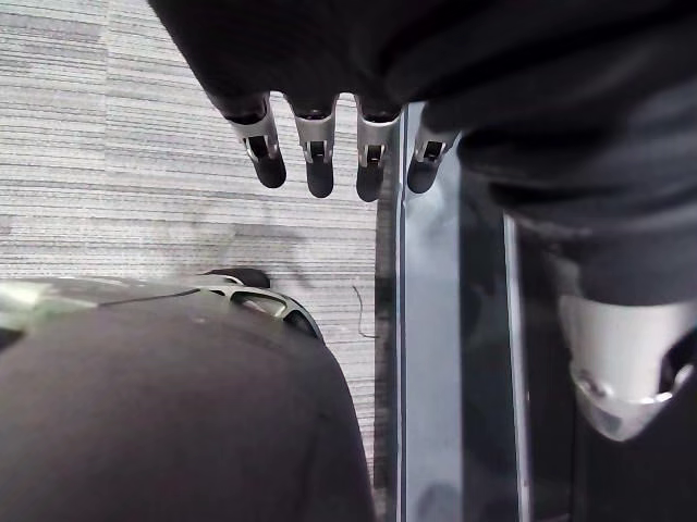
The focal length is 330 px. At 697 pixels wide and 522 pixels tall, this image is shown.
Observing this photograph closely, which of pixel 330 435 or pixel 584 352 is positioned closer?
pixel 584 352

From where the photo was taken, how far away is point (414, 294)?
1.639 ft

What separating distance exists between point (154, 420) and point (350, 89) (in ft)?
0.326

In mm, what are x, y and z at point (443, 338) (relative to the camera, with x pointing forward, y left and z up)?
(508, -130, -104)

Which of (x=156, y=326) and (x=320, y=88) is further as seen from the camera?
(x=156, y=326)

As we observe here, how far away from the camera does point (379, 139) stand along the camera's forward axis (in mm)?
132

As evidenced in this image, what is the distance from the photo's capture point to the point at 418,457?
49.2 centimetres

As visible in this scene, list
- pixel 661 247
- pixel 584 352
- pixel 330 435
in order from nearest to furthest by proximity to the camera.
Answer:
pixel 661 247
pixel 584 352
pixel 330 435

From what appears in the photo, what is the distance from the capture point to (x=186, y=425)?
0.300ft

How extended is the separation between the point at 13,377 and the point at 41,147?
59.8cm

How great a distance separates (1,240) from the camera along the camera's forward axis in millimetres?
477

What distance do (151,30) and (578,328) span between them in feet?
2.361

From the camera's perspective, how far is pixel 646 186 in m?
0.055

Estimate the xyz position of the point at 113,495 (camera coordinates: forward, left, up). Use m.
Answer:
(0.070, 0.052, -0.048)

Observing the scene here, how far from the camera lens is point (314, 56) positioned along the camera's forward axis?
6.9 cm

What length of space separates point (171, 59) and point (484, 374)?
715 millimetres

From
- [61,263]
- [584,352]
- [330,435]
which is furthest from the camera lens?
[61,263]

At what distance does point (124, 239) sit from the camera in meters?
0.519

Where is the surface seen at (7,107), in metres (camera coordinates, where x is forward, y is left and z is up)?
(0.480, 0.522, 0.243)

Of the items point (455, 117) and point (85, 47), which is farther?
point (85, 47)

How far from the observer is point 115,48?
1.707ft

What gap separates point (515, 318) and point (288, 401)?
504 millimetres
